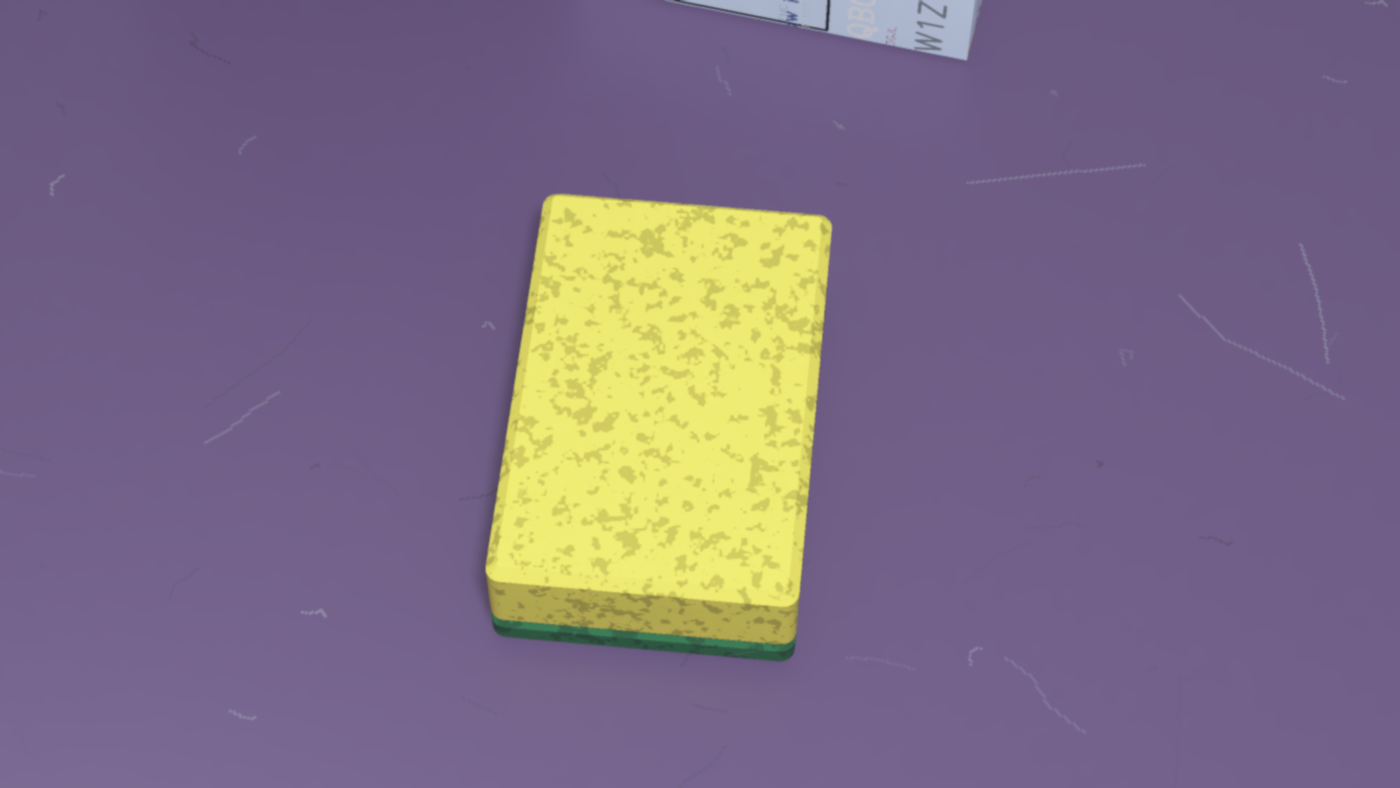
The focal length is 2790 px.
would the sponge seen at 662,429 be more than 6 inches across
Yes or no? No
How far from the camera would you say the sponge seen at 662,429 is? 20.5 inches
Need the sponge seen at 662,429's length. 3.5 inches
